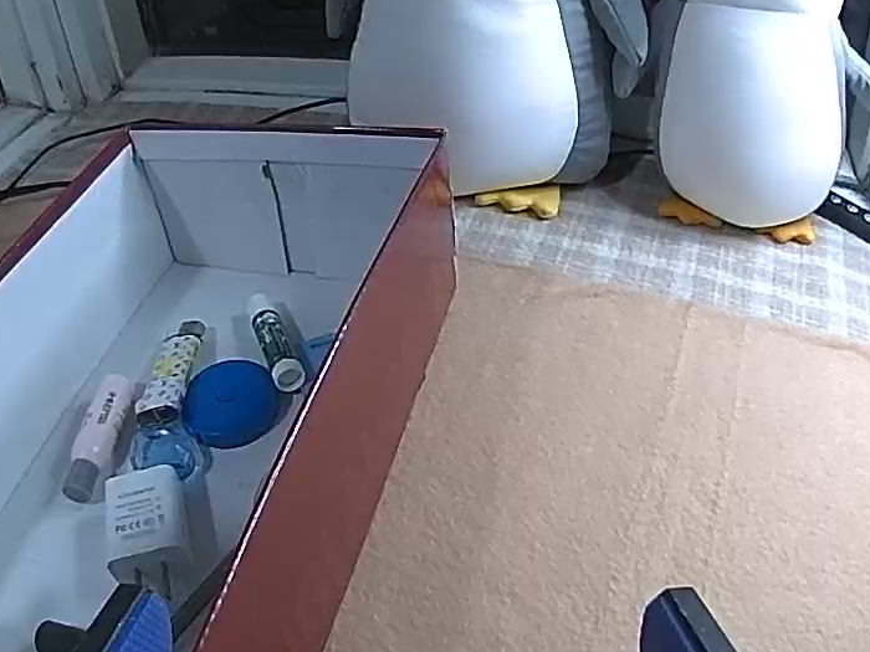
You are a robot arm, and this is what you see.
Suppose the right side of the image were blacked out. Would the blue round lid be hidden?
no
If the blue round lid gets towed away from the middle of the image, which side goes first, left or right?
left
